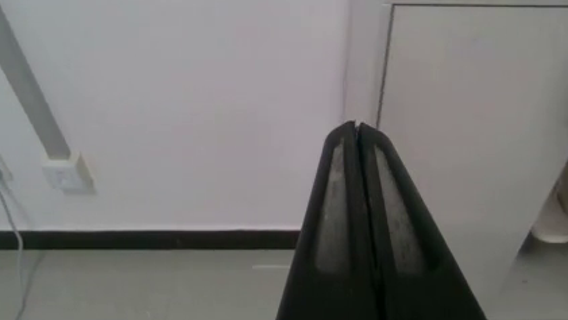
Operator: Say the depth of the point at column 525, row 112. (Unit: cm) Format: JSON
Robot: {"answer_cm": 53.9}
Operator: Depth to the point at column 186, row 149, please. (Unit: cm) Format: JSON
Robot: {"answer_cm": 103.7}
Operator: Depth of the point at column 491, row 89 from the viewer? (Unit: cm) Format: JSON
Robot: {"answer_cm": 51.5}
